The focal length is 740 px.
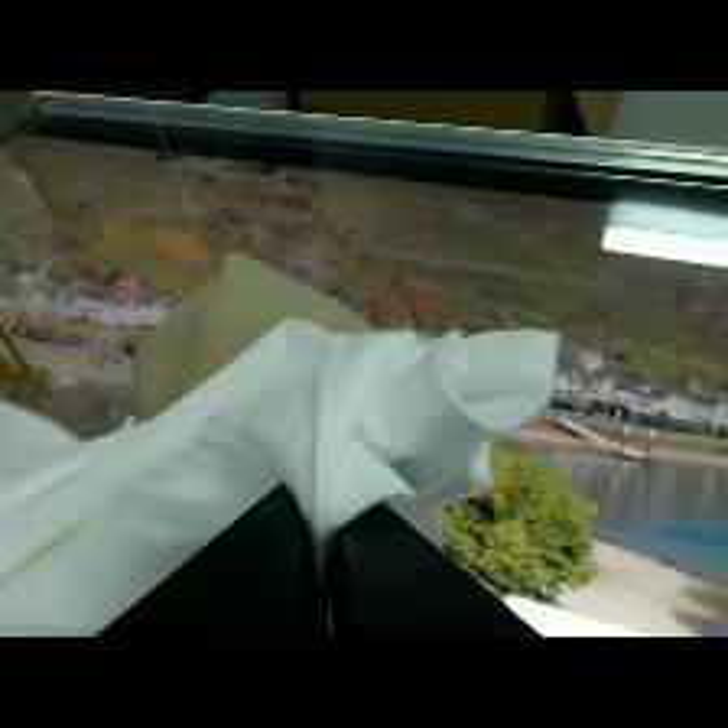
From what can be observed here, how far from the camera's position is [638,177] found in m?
0.91

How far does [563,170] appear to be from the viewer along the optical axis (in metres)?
0.94
